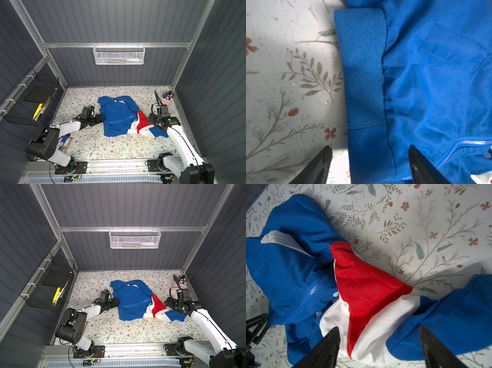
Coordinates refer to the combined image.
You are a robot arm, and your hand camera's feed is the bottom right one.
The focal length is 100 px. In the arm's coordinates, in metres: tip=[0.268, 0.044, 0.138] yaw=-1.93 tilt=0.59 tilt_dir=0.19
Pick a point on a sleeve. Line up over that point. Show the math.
Sleeve: at (375, 292)
Spot straight below the gripper: (397, 310)
Error right in the picture ≈ -0.044 m
Error up in the picture ≈ 0.023 m
Picture right, in the arm's axes = (cos(yaw), sin(yaw)) = (cos(-1.93), sin(-1.93)) = (-0.352, -0.936)
Picture up, in the arm's axes = (-sin(yaw), cos(yaw)) = (0.936, -0.352)
Move = error right · picture right + error up · picture up = -0.044 · (-0.352, -0.936) + 0.023 · (0.936, -0.352) = (0.037, 0.033) m
Goal = tip + move = (0.268, 0.044) + (0.037, 0.033) = (0.305, 0.077) m
Length of the move = √(0.037² + 0.033²) = 0.050 m
Lined up before moving (within 0.02 m)? 0.050 ≥ 0.02, so no
